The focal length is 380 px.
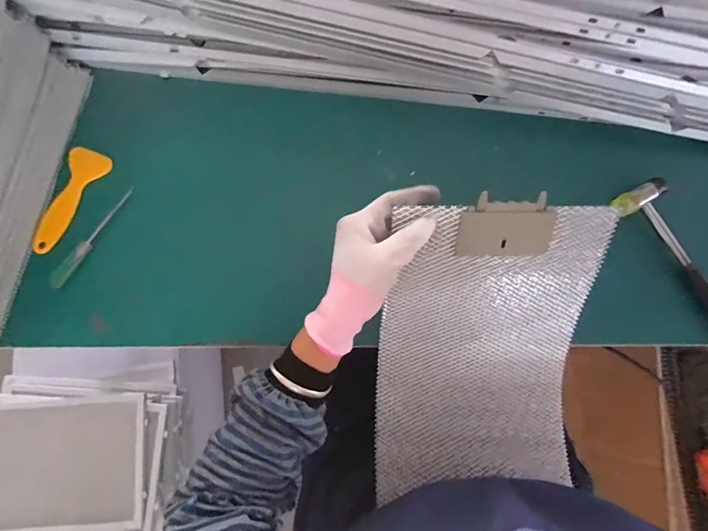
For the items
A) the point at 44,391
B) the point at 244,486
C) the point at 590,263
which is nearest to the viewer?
the point at 244,486

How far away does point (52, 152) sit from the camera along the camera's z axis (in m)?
0.448

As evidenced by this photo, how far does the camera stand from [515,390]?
41.1 centimetres

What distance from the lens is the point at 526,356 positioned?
406 mm

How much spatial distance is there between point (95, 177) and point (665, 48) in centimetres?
64.7

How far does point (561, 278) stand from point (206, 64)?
46.0 centimetres

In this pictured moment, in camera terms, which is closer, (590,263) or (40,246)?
(590,263)

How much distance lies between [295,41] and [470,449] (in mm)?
488

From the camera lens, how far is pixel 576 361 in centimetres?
75.4

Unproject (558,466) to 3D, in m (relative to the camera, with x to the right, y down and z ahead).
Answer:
(0.213, 0.209, 0.397)

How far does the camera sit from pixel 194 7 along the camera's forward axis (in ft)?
1.273

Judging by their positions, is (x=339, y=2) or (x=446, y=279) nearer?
(x=446, y=279)

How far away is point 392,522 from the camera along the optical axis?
27.8 cm

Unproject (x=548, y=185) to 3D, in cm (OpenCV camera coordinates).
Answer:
(26.4, -10.9, 51.9)

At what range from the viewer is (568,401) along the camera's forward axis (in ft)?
2.535

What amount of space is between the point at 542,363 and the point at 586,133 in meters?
0.285

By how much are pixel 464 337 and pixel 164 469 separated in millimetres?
626

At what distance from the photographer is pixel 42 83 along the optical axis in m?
0.433

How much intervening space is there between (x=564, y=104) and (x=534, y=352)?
28.2cm

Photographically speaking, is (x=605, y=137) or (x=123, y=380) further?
(x=123, y=380)

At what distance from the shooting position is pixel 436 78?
1.479ft

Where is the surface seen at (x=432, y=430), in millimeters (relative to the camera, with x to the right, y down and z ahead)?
(84, 176, 408)

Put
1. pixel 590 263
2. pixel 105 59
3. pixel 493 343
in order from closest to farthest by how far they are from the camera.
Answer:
pixel 590 263 < pixel 493 343 < pixel 105 59
